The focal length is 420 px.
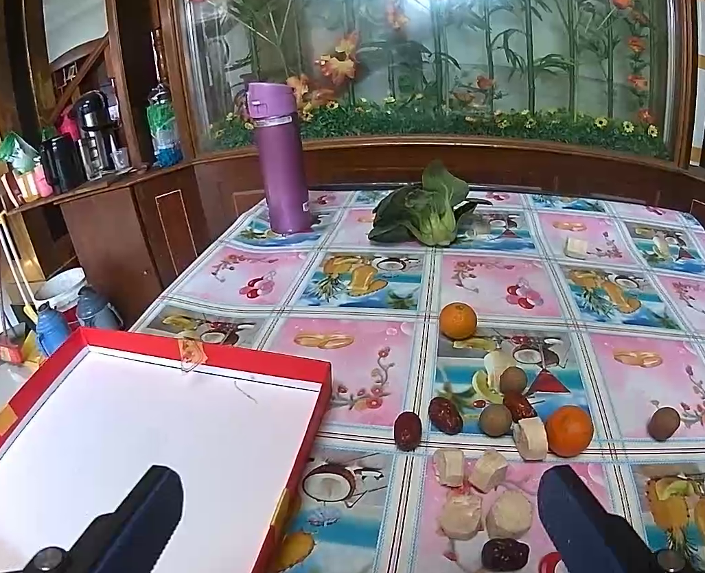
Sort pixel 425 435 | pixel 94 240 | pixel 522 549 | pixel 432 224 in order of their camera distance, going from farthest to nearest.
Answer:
pixel 94 240, pixel 432 224, pixel 425 435, pixel 522 549

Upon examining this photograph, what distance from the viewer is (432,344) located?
0.356m

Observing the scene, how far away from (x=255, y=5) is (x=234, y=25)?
10.6 centimetres

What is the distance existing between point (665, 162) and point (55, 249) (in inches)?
106.39

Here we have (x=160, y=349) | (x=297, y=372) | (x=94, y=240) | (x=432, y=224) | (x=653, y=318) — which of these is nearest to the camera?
(x=297, y=372)

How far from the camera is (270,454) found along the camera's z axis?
260mm

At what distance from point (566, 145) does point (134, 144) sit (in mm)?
1559

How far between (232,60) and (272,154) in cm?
105.8

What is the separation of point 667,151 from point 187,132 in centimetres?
174.7

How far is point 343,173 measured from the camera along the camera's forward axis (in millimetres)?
1393

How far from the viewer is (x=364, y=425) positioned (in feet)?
0.931

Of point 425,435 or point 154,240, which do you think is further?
point 154,240

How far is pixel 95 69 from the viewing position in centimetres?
152.6

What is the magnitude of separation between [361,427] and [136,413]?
0.586 feet

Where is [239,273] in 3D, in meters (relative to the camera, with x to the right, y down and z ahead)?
(-0.139, -0.018, 0.510)

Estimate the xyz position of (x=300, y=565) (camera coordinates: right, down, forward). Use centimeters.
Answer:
(-3.0, 15.1, 19.2)

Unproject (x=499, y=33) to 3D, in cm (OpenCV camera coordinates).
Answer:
(47.5, -86.6, 117.3)

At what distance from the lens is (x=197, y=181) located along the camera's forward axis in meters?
1.483

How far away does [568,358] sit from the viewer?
0.325 m

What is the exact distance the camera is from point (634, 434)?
24.5cm

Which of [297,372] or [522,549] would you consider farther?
[297,372]

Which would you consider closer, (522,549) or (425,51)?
(522,549)

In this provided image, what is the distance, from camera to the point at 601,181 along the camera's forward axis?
124.4cm
